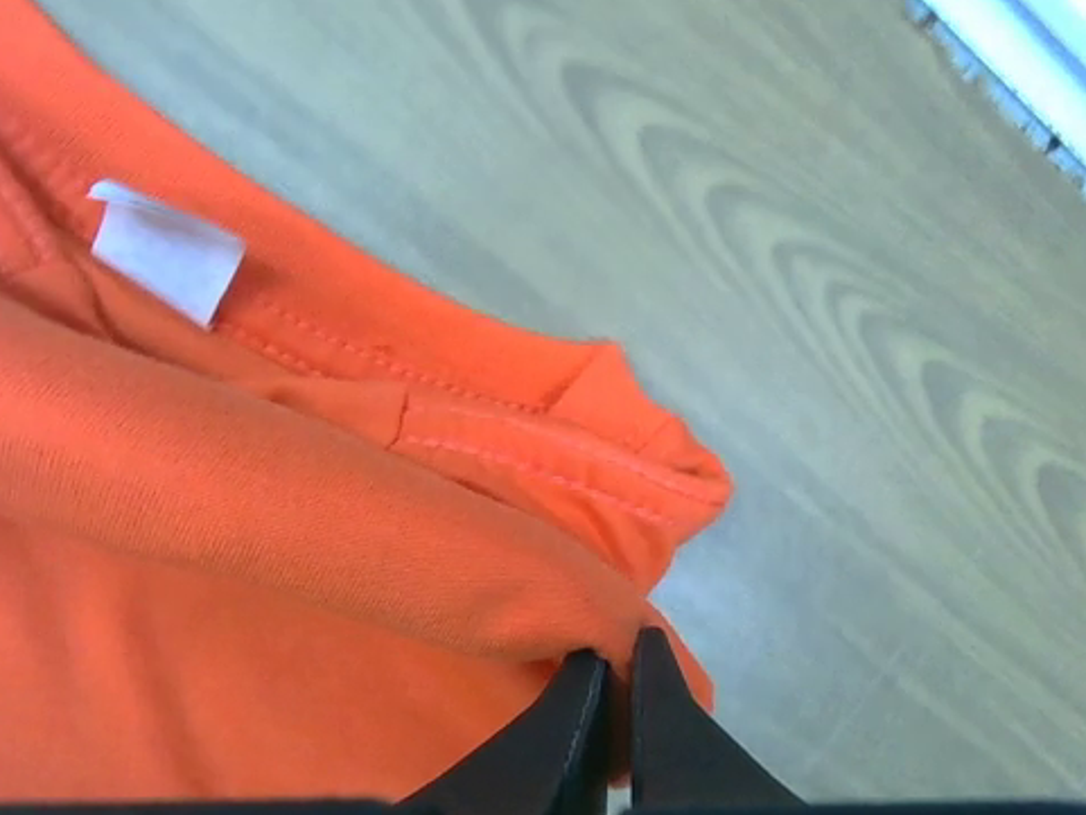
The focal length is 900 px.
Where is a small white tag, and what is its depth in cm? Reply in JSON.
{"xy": [172, 253], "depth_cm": 17.5}
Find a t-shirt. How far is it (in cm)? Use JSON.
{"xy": [249, 502], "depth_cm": 15.7}
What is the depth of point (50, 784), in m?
0.181
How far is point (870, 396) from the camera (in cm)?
21.8
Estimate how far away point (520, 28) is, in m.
0.193
